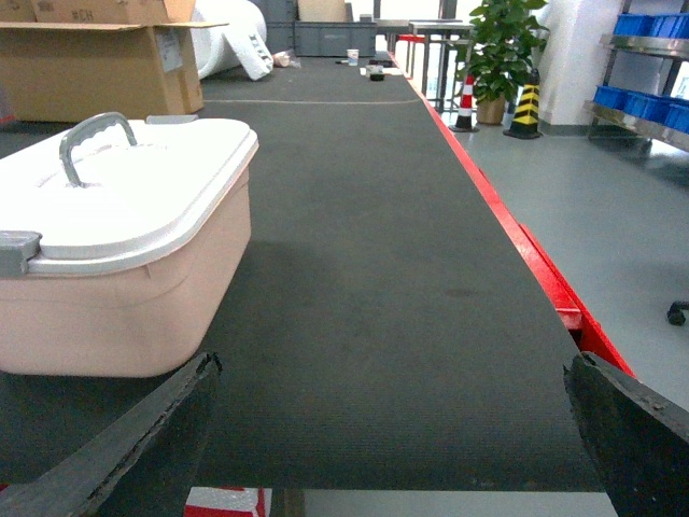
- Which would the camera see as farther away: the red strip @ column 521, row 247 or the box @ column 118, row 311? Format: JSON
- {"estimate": "red strip"}
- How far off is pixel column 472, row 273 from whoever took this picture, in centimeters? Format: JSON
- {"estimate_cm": 53.9}
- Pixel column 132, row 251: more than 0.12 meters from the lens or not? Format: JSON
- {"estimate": true}
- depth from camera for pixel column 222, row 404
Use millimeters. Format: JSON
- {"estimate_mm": 364}
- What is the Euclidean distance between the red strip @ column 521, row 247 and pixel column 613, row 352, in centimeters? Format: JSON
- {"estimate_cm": 21.1}
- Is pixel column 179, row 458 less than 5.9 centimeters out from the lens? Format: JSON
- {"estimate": false}
